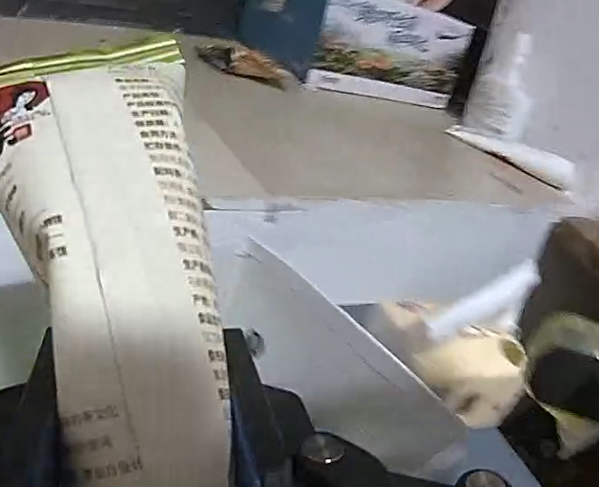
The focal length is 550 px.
### Report the depth value at the spot at pixel (352,119). Roughly is fine. Reply in plain English.
The camera sees the spot at pixel (352,119) at a depth of 68 cm.

### What's the camera's distance to the spot at pixel (325,406)? Roughly is fine. Reply in plain English.
Relative to the camera, the spot at pixel (325,406) sits at a depth of 36 cm.

### Relative to the spot at pixel (354,408), how far back does the spot at pixel (521,319) sit? Roughly is fine. Reply in plain English.
Along the optical axis, the spot at pixel (521,319) is offset behind the spot at pixel (354,408) by 45 cm.

